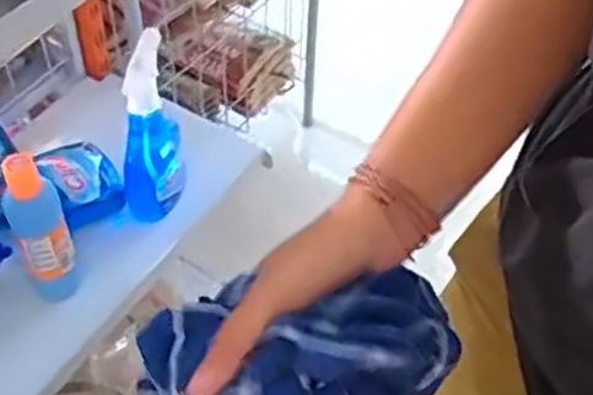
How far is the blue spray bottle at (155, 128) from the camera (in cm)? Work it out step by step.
Edge pixels: (151, 27), (153, 223)
True size: about 21.0 cm
Apparent size = sqrt((153 - 151)^2 + (223 - 27)^2) = 196 px
Focal length: about 800 px
Depth = focal length * true size / apparent size = 800 * 21.0 / 196 = 85.7 cm
